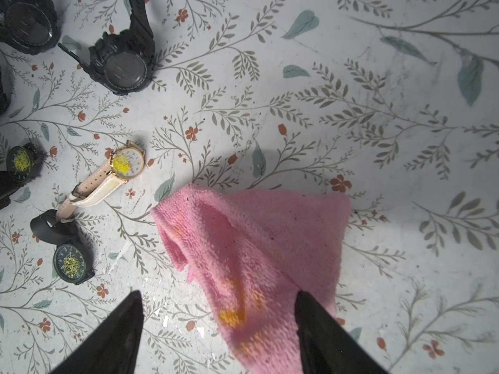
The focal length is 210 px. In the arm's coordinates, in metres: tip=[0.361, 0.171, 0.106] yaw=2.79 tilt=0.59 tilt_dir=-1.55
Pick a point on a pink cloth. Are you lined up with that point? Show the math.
Pink cloth: pixel (240, 234)
Going straight down, the gripper lands at: (235, 279)
Gap right in the image ≈ 0.000 m
Gap up in the image ≈ 0.022 m
Image right, in the arm's axes = (cos(yaw), sin(yaw)) = (cos(2.79), sin(2.79)) = (-0.939, 0.344)
Image up, in the arm's axes = (-sin(yaw), cos(yaw)) = (-0.344, -0.939)
Move = gap right · image right + gap up · image up = 0.000 · (-0.939, 0.344) + 0.022 · (-0.344, -0.939) = (-0.008, -0.021) m
Target = tip + move = (0.361, 0.171) + (-0.008, -0.021) = (0.353, 0.150) m
Distance to move = √((-0.008)² + (-0.021)²) = 0.022 m
Lined up (within 0.02 m)? 0.022 ≥ 0.02, so no
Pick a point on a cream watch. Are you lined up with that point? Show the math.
Cream watch: pixel (124, 166)
Going straight down, the gripper lands at: (235, 279)
Gap right in the image ≈ -0.116 m
Gap up in the image ≈ 0.073 m
Image right, in the arm's axes = (cos(yaw), sin(yaw)) = (cos(2.79), sin(2.79)) = (-0.939, 0.344)
Image up, in the arm's axes = (-sin(yaw), cos(yaw)) = (-0.344, -0.939)
Move = gap right · image right + gap up · image up = -0.116 · (-0.939, 0.344) + 0.073 · (-0.344, -0.939) = (0.084, -0.108) m
Target = tip + move = (0.361, 0.171) + (0.084, -0.108) = (0.445, 0.063) m
Distance to move = √(0.084² + (-0.108)²) = 0.137 m
Lined up (within 0.02 m)? 0.137 ≥ 0.02, so no
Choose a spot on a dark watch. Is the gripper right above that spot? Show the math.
Dark watch: pixel (120, 66)
Going straight down, the gripper lands at: (235, 279)
Gap right in the image ≈ -0.112 m
Gap up in the image ≈ 0.156 m
Image right, in the arm's axes = (cos(yaw), sin(yaw)) = (cos(2.79), sin(2.79)) = (-0.939, 0.344)
Image up, in the arm's axes = (-sin(yaw), cos(yaw)) = (-0.344, -0.939)
Move = gap right · image right + gap up · image up = -0.112 · (-0.939, 0.344) + 0.156 · (-0.344, -0.939) = (0.052, -0.185) m
Target = tip + move = (0.361, 0.171) + (0.052, -0.185) = (0.413, -0.014) m
Distance to move = √(0.052² + (-0.185)²) = 0.192 m
Lined up (within 0.02 m)? 0.192 ≥ 0.02, so no
